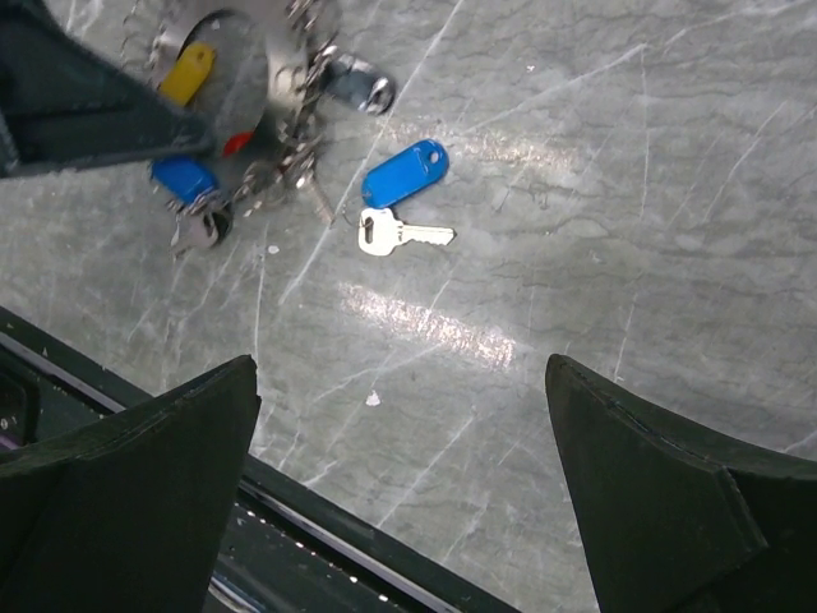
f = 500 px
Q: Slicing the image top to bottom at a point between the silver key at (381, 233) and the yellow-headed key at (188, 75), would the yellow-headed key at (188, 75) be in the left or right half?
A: Left.
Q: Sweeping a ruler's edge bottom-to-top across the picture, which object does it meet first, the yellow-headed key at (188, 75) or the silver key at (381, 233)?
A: The silver key.
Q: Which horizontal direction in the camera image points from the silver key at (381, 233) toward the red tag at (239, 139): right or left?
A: Left.
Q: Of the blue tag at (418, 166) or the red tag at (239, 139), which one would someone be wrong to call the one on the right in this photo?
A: The red tag.
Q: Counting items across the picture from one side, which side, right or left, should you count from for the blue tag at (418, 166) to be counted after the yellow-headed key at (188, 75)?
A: Left.
